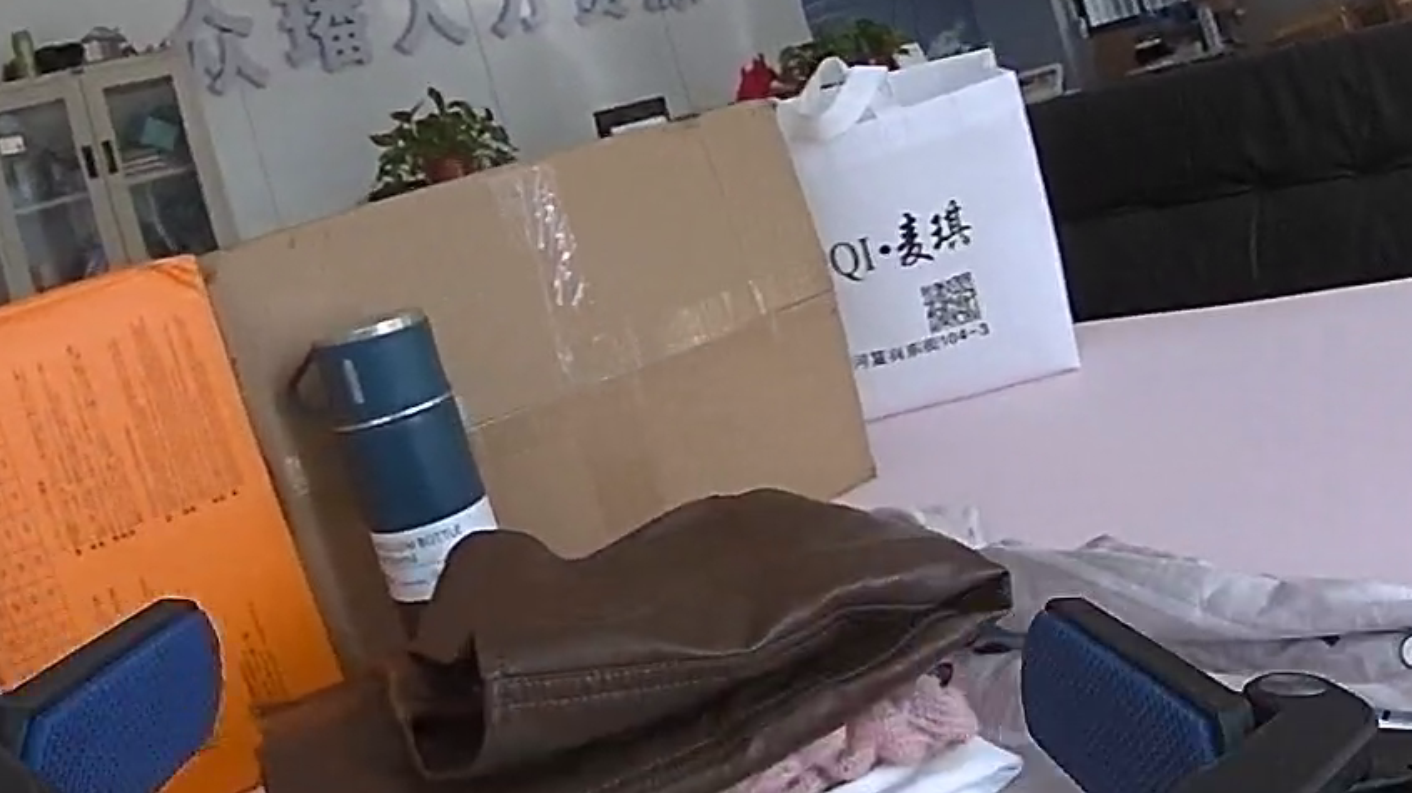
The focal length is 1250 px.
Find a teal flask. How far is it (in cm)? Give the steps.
Location: (404, 469)
Edges: (352, 477), (466, 438)
Size in the image = √((466 - 352)² + (477 - 438)²) = 120 px
Actual size ≈ 6.1 cm
Depth = focal length × actual size / size in the image = 1250 × 6.1 / 120 = 63.5 cm
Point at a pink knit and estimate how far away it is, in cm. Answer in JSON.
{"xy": [821, 762], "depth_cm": 38.7}
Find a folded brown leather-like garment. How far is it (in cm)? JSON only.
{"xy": [655, 686], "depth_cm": 35.2}
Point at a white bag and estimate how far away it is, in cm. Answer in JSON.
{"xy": [947, 236], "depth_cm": 92.5}
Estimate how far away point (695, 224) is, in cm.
79.1
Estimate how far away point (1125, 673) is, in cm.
10.2
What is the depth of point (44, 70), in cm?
364.8
